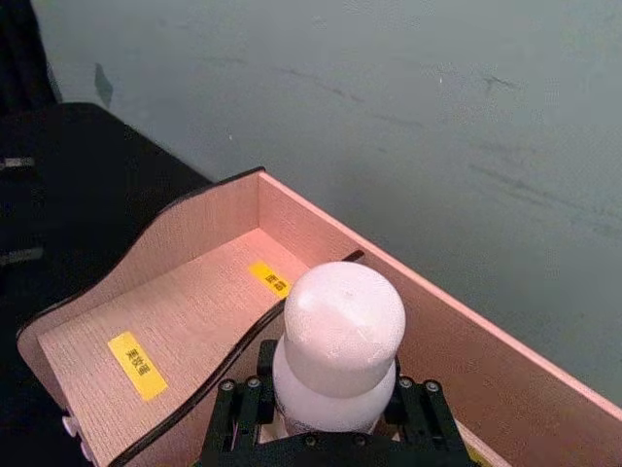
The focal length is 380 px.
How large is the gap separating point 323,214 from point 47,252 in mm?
313

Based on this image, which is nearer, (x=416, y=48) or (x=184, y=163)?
(x=416, y=48)

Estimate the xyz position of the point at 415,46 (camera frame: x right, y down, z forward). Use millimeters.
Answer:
(75, -133, 270)

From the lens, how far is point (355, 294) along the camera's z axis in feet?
0.351

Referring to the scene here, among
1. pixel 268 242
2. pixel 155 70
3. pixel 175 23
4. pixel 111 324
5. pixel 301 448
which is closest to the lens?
pixel 301 448

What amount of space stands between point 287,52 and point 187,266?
213mm

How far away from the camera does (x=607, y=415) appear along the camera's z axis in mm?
165

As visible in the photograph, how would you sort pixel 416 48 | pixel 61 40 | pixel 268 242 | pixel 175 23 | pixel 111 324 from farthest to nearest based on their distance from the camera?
pixel 61 40 > pixel 175 23 > pixel 268 242 > pixel 416 48 > pixel 111 324

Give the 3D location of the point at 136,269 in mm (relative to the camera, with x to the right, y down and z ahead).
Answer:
(-117, 24, 259)

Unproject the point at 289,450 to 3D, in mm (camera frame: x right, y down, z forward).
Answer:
(-5, 58, 101)

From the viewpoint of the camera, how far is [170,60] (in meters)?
0.482

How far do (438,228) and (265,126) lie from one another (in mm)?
212

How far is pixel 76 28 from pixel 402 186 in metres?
0.624

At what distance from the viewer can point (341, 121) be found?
343mm

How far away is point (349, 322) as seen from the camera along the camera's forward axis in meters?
0.101

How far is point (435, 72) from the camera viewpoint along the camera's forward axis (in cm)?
26.9

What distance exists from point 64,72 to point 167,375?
2.534ft

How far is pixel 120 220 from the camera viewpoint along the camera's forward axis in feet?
1.468

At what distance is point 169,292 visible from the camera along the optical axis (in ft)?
0.872

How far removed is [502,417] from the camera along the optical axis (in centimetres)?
21.0

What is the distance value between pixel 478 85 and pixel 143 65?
46.4 cm

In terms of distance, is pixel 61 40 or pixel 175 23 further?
pixel 61 40
